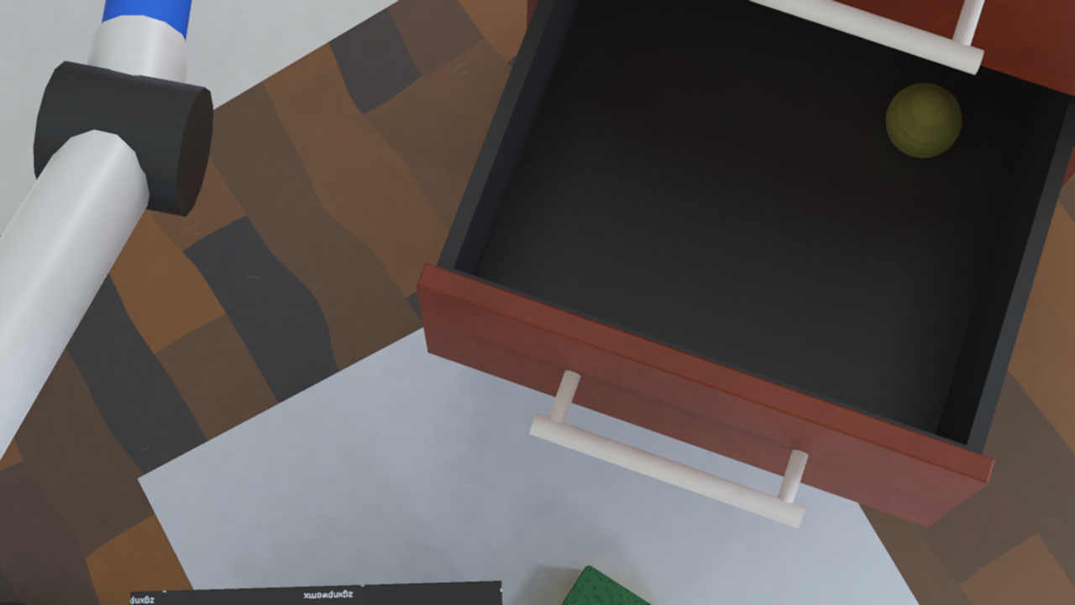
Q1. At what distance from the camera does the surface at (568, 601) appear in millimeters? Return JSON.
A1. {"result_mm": 1249}

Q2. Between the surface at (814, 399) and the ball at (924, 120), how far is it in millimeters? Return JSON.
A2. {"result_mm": 208}

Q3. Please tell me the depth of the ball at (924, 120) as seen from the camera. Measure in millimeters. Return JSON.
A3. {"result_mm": 1006}

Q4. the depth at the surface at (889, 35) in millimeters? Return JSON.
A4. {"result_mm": 830}

